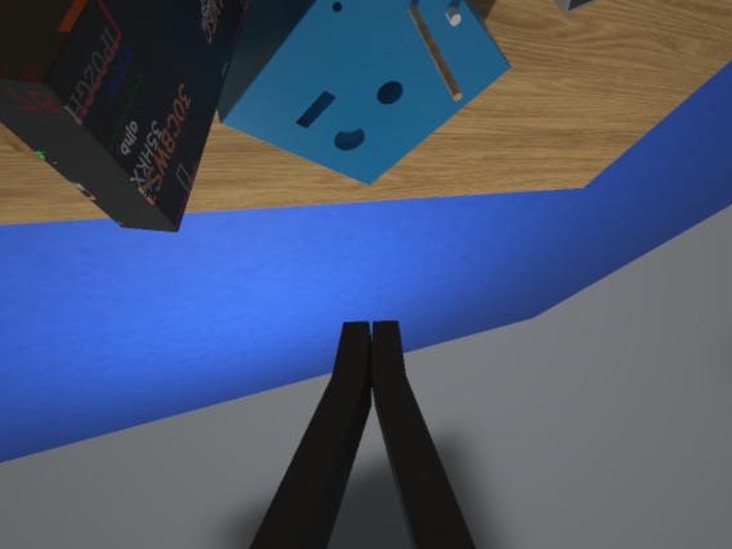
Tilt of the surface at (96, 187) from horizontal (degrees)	22°
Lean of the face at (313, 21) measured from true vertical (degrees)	90°
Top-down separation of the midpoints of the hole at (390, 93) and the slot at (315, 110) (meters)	0.05 metres
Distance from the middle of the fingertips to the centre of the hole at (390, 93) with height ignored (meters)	0.07 metres
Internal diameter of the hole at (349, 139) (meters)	0.02 metres
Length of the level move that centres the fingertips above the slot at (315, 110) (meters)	0.04 metres
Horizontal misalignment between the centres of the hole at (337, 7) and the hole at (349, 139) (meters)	0.09 metres
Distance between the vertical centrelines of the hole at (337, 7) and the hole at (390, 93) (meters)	0.06 metres
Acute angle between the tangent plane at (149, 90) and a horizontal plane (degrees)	68°
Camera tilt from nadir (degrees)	68°
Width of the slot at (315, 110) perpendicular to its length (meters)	0.01 metres
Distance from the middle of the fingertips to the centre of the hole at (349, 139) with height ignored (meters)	0.08 metres
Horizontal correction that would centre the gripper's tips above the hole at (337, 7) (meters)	0.04 metres
